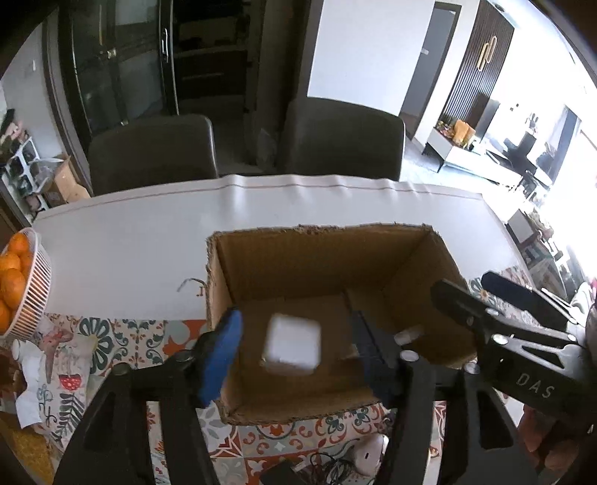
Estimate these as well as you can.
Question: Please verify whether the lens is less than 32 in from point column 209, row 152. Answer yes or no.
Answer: yes

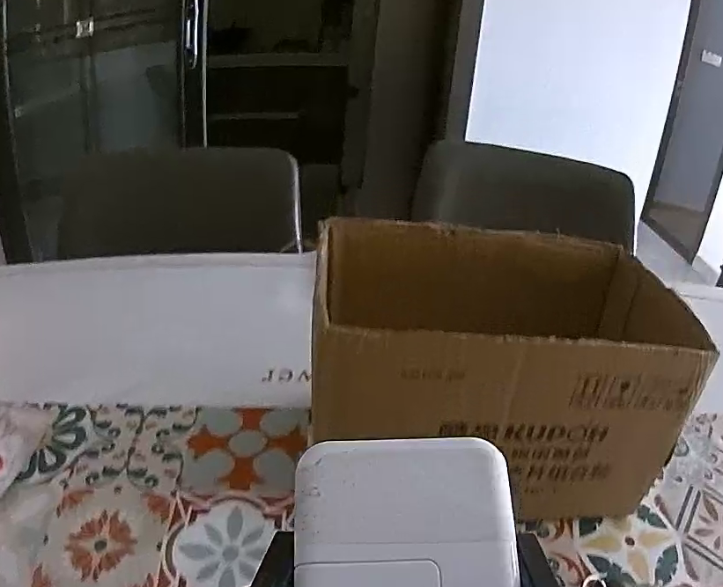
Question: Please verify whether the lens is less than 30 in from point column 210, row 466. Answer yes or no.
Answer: yes

